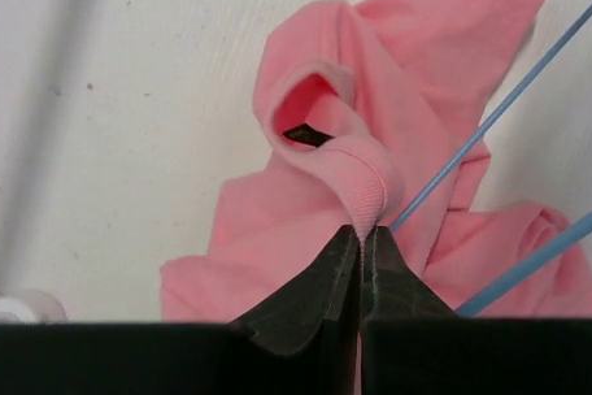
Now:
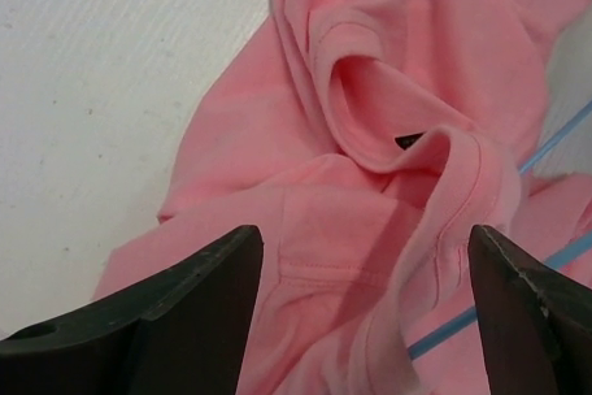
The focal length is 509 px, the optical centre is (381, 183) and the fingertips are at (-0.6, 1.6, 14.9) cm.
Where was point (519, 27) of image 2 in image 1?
[428, 108]
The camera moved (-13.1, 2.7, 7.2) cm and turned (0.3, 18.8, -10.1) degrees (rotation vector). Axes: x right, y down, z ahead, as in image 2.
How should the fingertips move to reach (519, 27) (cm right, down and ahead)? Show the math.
Match in image 1: (428, 108)
Lens distortion: small
Corrected for the turn = (428, 108) rotated by (-0.3, -18.8, 10.1) degrees = (272, 104)
Disparity in x = 272 - 519 = -247 px
Pixels from centre = 272 - 381 = -109 px
Depth = (focal length * move right - pixels from centre * move ahead) / disparity = (509 * (-13.1) - (-109) * 7.2) / (-247) = (-6667.9 - (-784.8)) / (-247) = -5883.1 / (-247) = 23.8 cm
Right of the camera = (x - centre x) * depth / focal length = (519 - 381) * 23.8 / 509 = 6.5 cm
Down from the camera = (y - centre y) * depth / focal length = (27 - 183) * 23.8 / 509 = -7.3 cm
Offset = (right, down, depth) - fingertips = (6.5, -7.3, 23.8) - (-0.6, 1.6, 14.9) = (7.1, -8.9, 8.9) cm
Between the fingers? no
